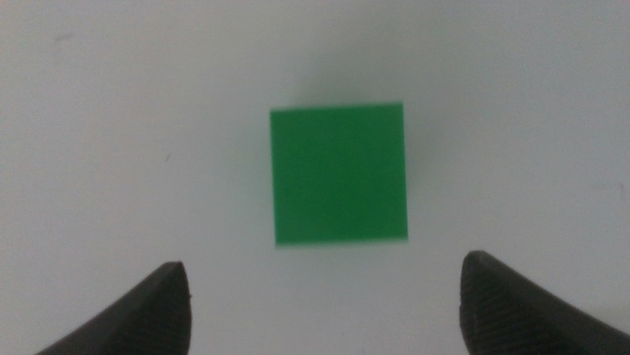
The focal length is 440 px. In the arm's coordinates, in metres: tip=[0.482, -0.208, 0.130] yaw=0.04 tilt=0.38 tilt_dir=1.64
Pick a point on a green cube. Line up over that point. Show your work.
Green cube: at (338, 144)
Spot straight below the gripper: (330, 237)
Offset right in the image: about 0.004 m
Offset up in the image: about 0.041 m
Image right, in the arm's axes = (cos(yaw), sin(yaw)) = (cos(0.04), sin(0.04)) = (0.999, 0.040)
Image up, in the arm's axes = (-sin(yaw), cos(yaw)) = (-0.040, 0.999)
Move = offset right * image right + offset up * image up = 0.004 * (0.999, 0.040) + 0.041 * (-0.040, 0.999) = (0.002, 0.041) m
New position = tip + move = (0.482, -0.208) + (0.002, 0.041) = (0.484, -0.167) m
Distance to move = sqrt(0.002^2 + 0.041^2) = 0.041 m
Lined up before moving (within 0.02 m)? 0.041 >= 0.02, so no
